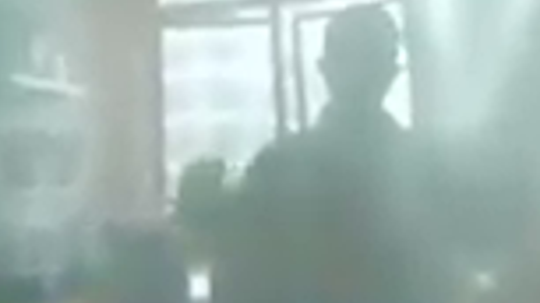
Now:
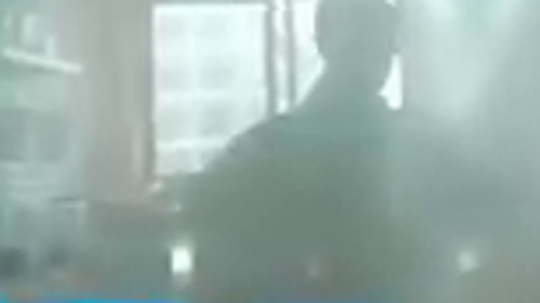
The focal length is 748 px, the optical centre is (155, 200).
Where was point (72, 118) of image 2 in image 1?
[83, 141]
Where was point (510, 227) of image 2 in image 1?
[528, 247]
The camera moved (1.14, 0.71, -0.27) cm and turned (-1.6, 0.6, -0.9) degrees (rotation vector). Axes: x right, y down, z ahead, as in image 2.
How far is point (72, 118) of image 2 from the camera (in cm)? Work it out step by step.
Match in image 1: (83, 141)
Lens distortion: small
Without the rotation = (83, 141) rotated by (1.6, -0.6, 0.9) degrees = (76, 119)
Shift in x = 76 − 72 = 4 px, too small to triangulate
Depth ≈ 88.1 cm
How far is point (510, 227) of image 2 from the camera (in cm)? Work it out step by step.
Match in image 1: (528, 247)
Lens distortion: too large to triangulate
Depth ≈ 69.9 cm
